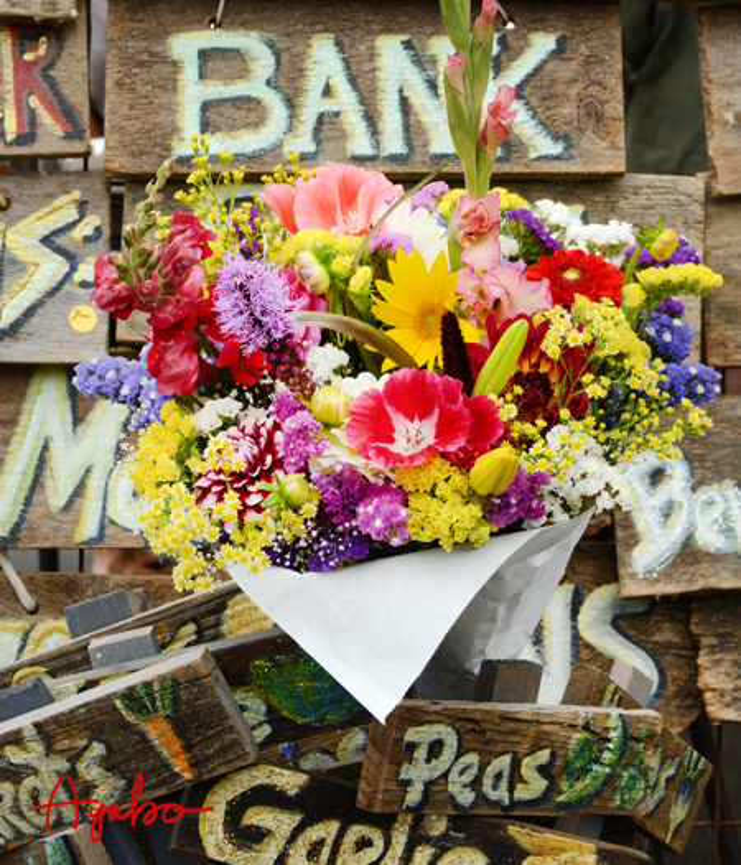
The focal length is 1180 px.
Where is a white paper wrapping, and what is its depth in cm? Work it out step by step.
Position in the image: (417, 608)
Edges: (288, 631), (562, 575)
Span in the image = √((562 - 288)² + (631 - 575)²) = 280 px
Actual span ≈ 17.9 cm
Depth = focal length × actual span / span in the image = 1180 × 17.9 / 280 = 75.4 cm
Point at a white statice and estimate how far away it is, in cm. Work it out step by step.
Position in the image: (582, 476)
Edges: (554, 427), (600, 511)
Span in the image = √((600 - 554)² + (511 - 427)²) = 96 px
Actual span ≈ 6.2 cm
Depth = focal length × actual span / span in the image = 1180 × 6.2 / 96 = 76.2 cm
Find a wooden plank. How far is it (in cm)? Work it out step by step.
Position in the image: (506, 760)
Edges: (364, 763), (651, 757)
Span in the image = √((651 - 364)² + (763 - 757)²) = 287 px
Actual span ≈ 20.4 cm
Depth = focal length × actual span / span in the image = 1180 × 20.4 / 287 = 83.9 cm
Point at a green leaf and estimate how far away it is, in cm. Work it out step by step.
Position in the image: (359, 335)
Edges: (297, 313), (415, 361)
Span in the image = √((415 - 297)² + (361 - 313)²) = 127 px
Actual span ≈ 8.3 cm
Depth = focal length × actual span / span in the image = 1180 × 8.3 / 127 = 77.1 cm
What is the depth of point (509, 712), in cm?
83.7
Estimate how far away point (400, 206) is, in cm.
87.5
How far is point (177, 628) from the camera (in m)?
1.01
